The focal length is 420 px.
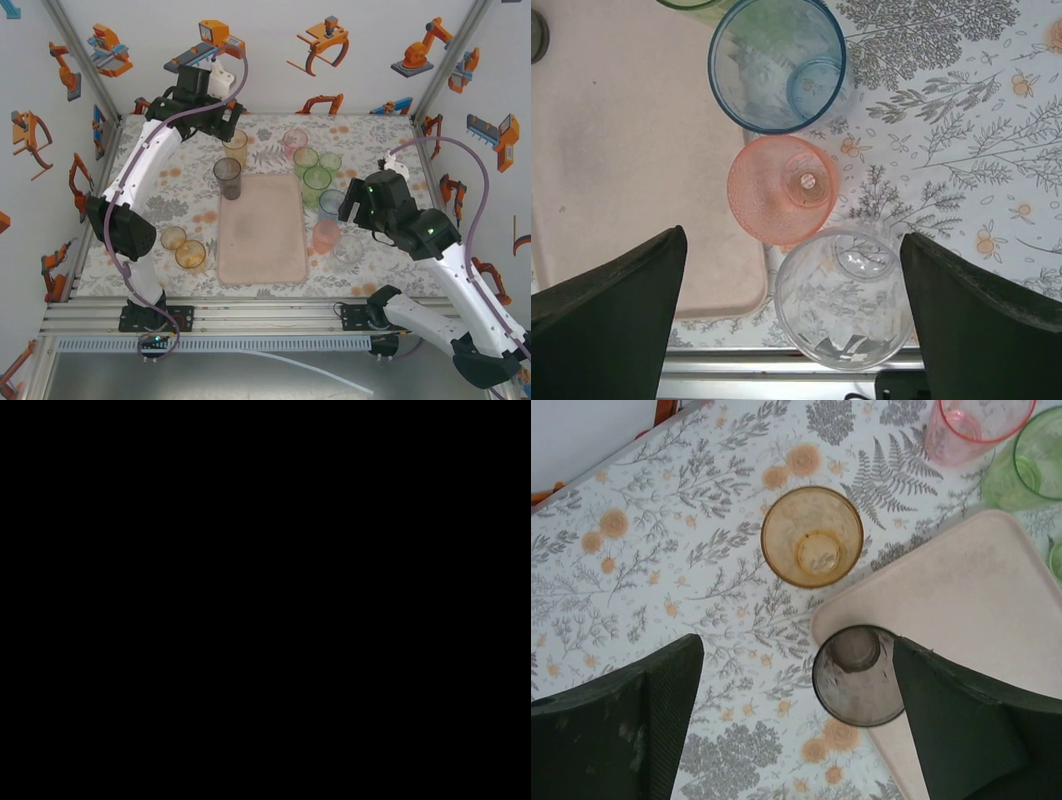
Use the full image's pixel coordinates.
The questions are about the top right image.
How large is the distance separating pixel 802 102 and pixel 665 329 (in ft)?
0.92

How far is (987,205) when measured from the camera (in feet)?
1.14

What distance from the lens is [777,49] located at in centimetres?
31.1

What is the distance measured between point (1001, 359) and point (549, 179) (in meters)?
0.49

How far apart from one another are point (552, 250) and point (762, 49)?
0.34 meters

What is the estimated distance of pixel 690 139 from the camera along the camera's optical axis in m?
0.40

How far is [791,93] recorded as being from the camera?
1.230 ft

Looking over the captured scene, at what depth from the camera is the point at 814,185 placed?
382mm

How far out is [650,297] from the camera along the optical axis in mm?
116

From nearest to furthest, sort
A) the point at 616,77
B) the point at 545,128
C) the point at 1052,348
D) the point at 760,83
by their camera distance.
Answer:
the point at 1052,348 → the point at 760,83 → the point at 616,77 → the point at 545,128

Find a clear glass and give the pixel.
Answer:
[841,297]

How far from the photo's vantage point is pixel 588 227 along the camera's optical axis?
0.45 metres

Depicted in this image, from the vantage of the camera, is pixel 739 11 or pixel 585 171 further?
pixel 585 171

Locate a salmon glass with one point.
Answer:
(782,191)

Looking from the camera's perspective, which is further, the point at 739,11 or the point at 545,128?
the point at 545,128

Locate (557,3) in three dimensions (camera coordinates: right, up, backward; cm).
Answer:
(-24.9, 20.4, -42.5)

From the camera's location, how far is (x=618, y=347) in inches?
3.75

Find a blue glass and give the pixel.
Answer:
[775, 61]

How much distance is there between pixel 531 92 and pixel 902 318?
44.3 cm

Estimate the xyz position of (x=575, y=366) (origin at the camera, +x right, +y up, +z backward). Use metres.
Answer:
(-0.041, -0.031, -0.078)
